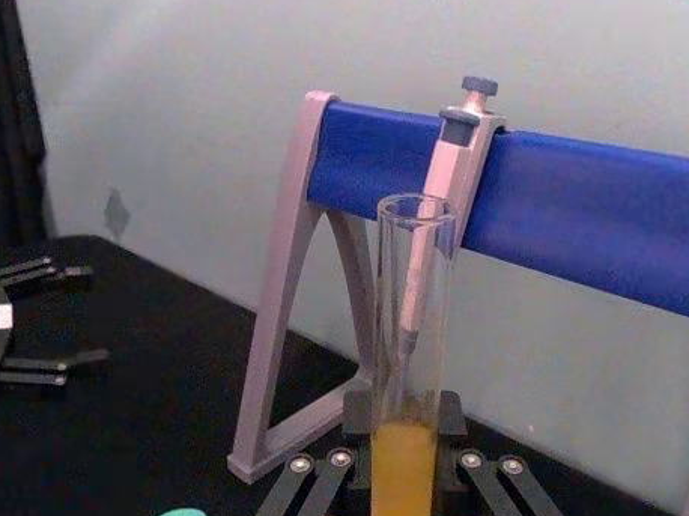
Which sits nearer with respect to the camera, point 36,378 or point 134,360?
point 36,378

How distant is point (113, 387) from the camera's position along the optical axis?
540mm

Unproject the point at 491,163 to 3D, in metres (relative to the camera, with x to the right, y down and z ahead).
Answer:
(0.078, -0.050, 0.307)

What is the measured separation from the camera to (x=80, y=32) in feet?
2.556

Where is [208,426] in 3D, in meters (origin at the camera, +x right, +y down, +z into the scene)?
(-0.110, 0.136, 0.494)

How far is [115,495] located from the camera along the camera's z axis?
16.62 inches

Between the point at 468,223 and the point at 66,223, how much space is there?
824 millimetres

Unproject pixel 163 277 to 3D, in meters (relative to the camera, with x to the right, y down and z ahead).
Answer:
(-0.227, 0.024, 0.759)

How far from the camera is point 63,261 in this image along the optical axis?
80.5 cm

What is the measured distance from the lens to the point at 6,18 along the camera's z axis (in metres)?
0.865

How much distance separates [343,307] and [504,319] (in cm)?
17.8

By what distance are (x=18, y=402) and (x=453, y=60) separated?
45.3 centimetres

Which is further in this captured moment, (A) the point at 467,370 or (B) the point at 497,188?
(A) the point at 467,370

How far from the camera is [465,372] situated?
19.88 inches

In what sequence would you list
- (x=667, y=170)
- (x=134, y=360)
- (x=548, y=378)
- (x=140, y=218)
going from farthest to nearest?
(x=140, y=218)
(x=134, y=360)
(x=548, y=378)
(x=667, y=170)

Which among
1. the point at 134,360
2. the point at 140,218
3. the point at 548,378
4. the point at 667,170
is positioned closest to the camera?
the point at 667,170

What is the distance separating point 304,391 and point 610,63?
368mm

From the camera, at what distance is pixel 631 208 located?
26.4cm

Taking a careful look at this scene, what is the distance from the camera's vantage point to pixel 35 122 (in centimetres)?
92.4

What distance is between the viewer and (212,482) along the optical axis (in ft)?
1.434

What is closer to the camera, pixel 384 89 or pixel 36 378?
pixel 36 378

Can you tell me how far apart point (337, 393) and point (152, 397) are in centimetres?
16.0

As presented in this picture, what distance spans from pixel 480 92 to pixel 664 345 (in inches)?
8.86
